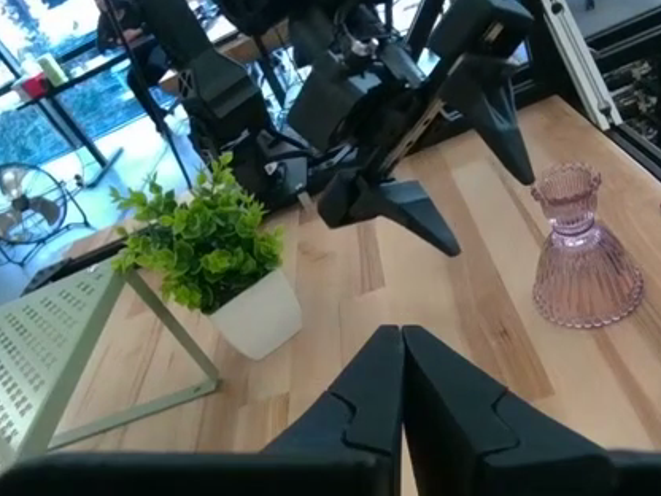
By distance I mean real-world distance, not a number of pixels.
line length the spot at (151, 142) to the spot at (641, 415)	482 cm
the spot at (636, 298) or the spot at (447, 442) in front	the spot at (447, 442)
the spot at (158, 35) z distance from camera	53 cm
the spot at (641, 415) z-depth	27 cm
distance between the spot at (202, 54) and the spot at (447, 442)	56 cm
